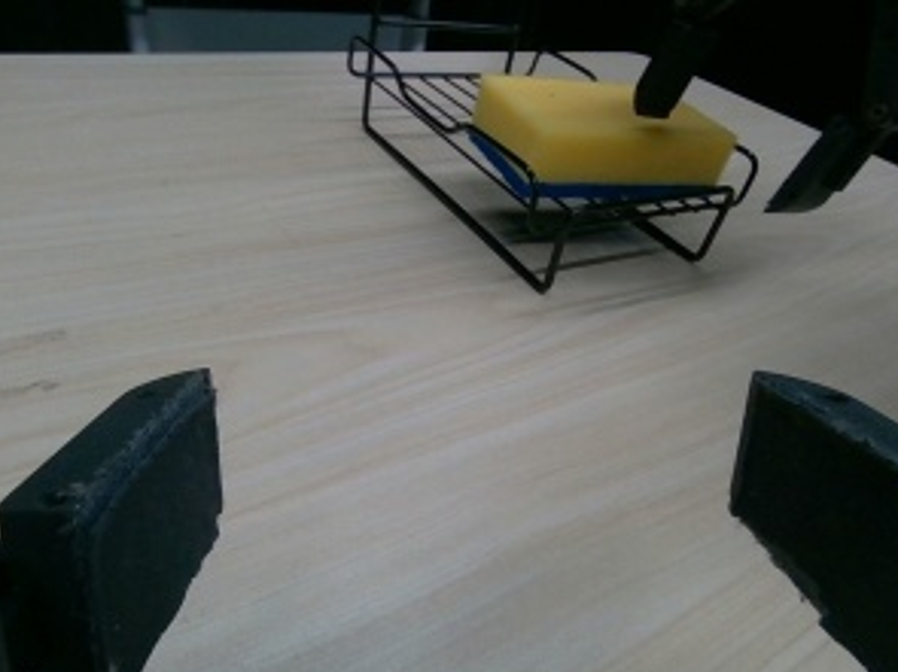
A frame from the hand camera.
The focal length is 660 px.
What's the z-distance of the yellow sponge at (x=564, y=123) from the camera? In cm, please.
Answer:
29 centimeters
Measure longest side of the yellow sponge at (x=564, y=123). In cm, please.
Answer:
12 centimeters
